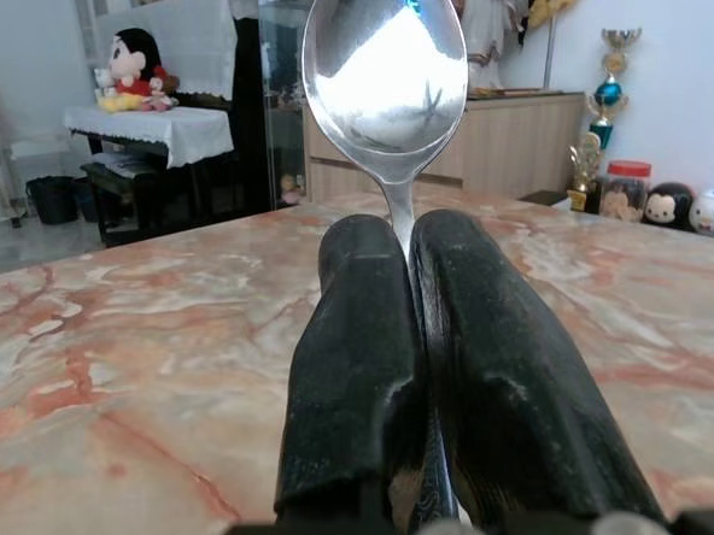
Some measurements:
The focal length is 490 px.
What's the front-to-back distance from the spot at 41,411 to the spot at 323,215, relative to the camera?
I'd say 47.6 centimeters.

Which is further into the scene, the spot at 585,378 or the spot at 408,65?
The more distant is the spot at 408,65.

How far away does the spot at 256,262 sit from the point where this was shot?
Around 62.0 centimeters.

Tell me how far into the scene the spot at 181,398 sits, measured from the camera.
Maybe 35.9 centimeters.

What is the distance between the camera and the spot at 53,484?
That's 28.5 centimeters.

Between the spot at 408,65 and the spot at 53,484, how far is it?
Around 31.1 centimeters, point to point.

